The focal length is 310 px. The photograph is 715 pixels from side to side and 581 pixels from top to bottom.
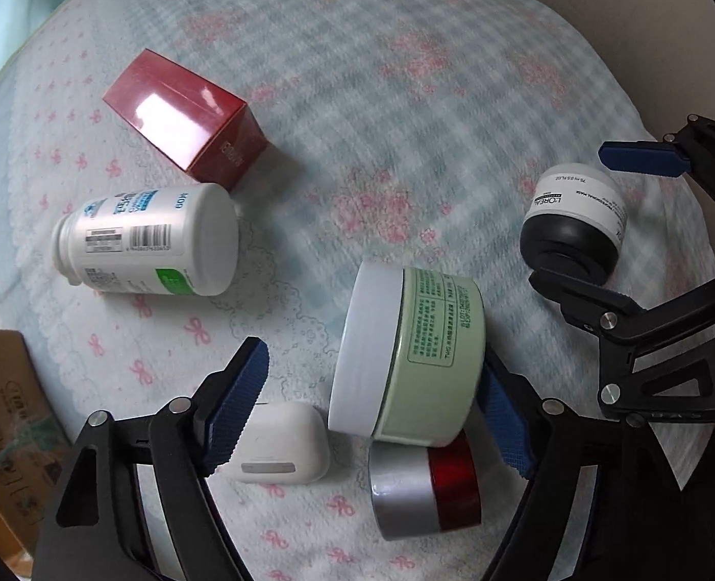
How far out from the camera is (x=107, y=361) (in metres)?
0.138

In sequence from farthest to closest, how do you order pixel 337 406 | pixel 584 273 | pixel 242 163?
pixel 242 163, pixel 584 273, pixel 337 406

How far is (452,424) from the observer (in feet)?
0.297

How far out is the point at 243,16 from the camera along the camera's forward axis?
0.149 meters

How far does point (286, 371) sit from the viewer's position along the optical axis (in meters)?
0.143

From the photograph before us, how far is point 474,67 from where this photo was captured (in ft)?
0.497

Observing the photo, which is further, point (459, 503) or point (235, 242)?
point (235, 242)

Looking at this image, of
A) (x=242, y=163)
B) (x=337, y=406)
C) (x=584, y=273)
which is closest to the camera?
(x=337, y=406)

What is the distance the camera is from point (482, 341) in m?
0.088

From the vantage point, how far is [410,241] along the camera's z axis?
0.147 m

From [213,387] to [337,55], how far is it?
7.22 inches

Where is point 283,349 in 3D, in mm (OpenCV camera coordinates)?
(-35, 28, 144)

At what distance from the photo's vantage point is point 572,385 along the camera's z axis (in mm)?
138

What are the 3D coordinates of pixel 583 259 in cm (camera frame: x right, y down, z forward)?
(9.9, -1.1, 11.2)

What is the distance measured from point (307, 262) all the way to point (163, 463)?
0.357 feet

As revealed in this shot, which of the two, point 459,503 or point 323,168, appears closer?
point 459,503

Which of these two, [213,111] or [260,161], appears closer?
[213,111]

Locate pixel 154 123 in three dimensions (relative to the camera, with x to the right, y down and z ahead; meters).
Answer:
(-0.097, -0.075, 0.109)

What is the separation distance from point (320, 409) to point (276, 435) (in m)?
0.026

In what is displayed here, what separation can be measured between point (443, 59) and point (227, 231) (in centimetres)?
16.2

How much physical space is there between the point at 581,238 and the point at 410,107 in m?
0.112

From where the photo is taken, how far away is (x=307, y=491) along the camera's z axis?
139 millimetres

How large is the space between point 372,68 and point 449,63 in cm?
5.0
